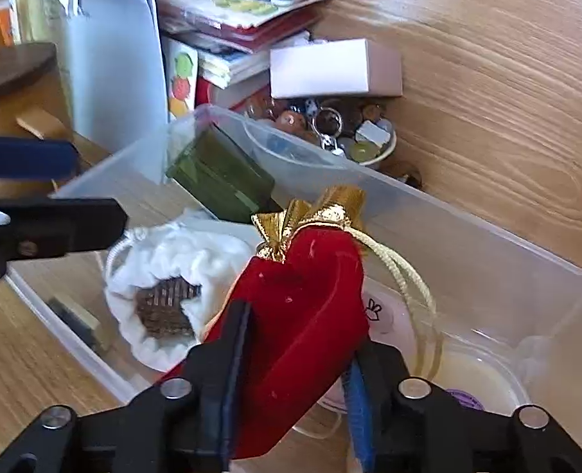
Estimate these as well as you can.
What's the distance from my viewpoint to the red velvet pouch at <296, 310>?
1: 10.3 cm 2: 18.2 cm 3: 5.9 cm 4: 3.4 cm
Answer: 1
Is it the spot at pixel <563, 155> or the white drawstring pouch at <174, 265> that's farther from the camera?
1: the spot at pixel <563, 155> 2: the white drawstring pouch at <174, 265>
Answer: 1
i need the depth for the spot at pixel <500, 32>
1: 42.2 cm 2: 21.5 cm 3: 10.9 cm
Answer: 2
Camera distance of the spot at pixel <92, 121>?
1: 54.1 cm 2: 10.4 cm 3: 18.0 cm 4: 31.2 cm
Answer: 4
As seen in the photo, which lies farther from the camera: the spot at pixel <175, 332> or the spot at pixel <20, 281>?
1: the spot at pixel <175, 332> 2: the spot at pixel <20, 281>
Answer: 1
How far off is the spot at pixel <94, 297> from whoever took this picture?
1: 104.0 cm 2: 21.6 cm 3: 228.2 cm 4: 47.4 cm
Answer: 2
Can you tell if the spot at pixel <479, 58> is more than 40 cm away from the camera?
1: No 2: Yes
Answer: 1
